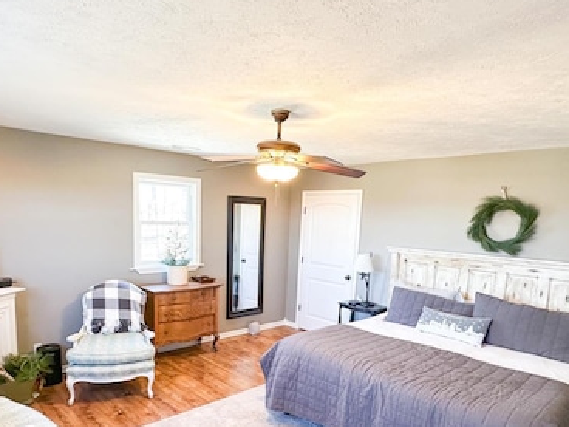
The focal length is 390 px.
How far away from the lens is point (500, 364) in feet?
9.62

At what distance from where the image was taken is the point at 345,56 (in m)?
1.82

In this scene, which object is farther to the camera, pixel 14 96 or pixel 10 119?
pixel 10 119

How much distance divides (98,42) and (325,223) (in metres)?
4.12

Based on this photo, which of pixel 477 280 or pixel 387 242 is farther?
pixel 387 242

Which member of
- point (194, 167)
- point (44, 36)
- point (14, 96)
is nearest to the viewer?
point (44, 36)

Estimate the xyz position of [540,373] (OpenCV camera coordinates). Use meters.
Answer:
(1.79, 1.15, 2.77)

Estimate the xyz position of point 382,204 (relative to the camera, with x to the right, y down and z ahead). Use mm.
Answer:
(1168, -52, 4962)

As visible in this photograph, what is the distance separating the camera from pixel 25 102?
2562 mm

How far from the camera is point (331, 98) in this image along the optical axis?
2400 millimetres

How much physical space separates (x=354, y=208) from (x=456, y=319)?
2057mm

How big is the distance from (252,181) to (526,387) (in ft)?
12.6

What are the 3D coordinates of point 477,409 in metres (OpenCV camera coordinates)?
(1.11, 1.15, 2.21)

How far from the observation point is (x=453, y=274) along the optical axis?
4.24m

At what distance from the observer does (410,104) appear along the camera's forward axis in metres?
2.53

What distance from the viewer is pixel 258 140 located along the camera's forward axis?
3628 millimetres

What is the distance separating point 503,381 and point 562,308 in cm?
147

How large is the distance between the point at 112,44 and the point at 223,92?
0.71 meters

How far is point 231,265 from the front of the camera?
520cm

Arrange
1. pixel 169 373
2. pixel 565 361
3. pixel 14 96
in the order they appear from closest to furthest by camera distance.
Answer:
pixel 14 96 < pixel 565 361 < pixel 169 373

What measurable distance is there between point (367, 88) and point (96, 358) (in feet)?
9.51

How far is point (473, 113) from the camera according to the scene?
2.72m

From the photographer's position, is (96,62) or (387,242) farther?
(387,242)
